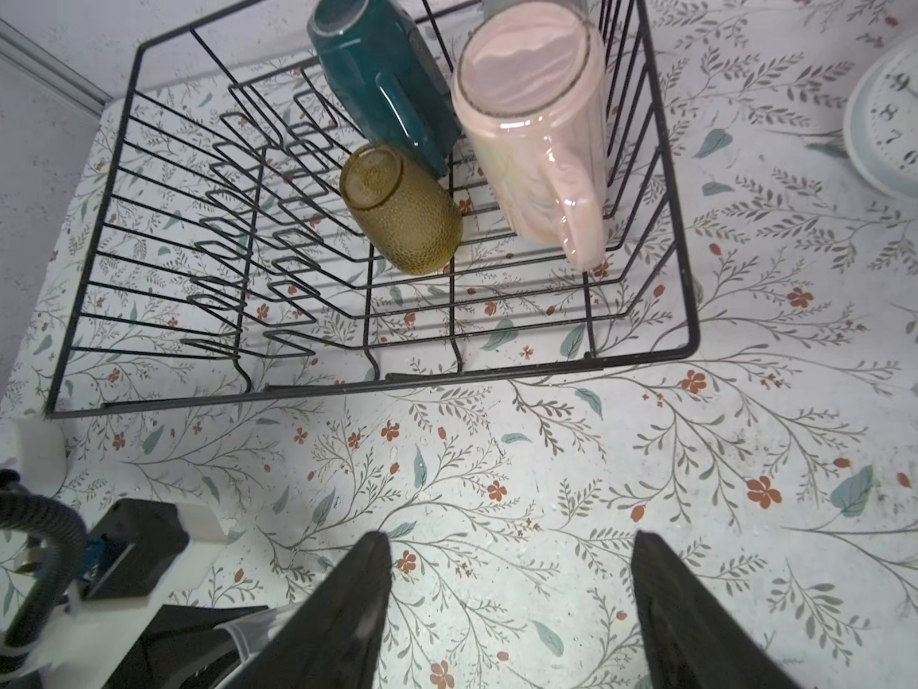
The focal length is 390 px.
If this photo were mirrored horizontally, on which side of the gripper would the amber tumbler appear, right or left?
right
Cutting away the image from the bottom up, is the amber tumbler gone before the dark teal mug located at (x=384, y=75)?
yes
Which way, leftward or rightward in the camera's view, must the pink mug located at (x=529, y=73) be slid to knock into the dark teal mug located at (x=384, y=75)?
leftward
If the photo were mistakenly rotated 180 degrees and then flipped left-to-right, which side of centre would the rack located at (x=242, y=297) be on, right or left?
left
In a NumPy image array indexed as img[row, col] with row 0 at the top, is the row index of the dark teal mug located at (x=384, y=75) larger than that of the amber tumbler?
no
In a horizontally flipped copy of this image, which side of the dark teal mug located at (x=384, y=75) would the pink mug located at (x=529, y=73) be on, left or right?
left
